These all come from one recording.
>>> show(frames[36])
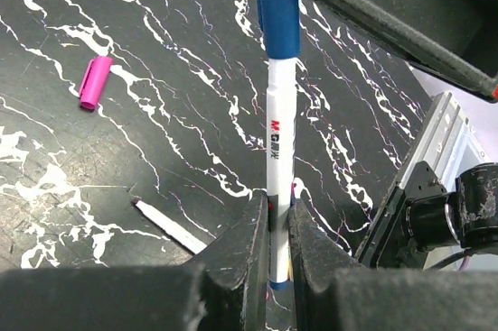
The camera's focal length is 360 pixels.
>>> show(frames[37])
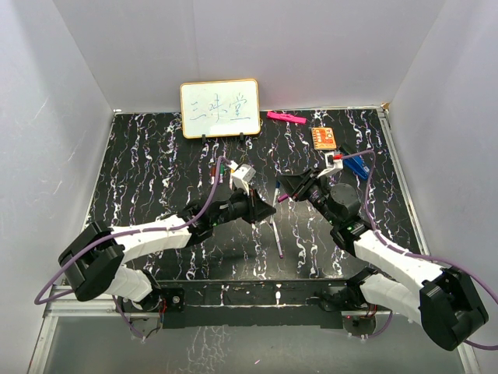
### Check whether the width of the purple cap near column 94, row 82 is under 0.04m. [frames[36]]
Yes

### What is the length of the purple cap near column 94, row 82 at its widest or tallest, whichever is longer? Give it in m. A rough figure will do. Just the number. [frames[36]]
0.04

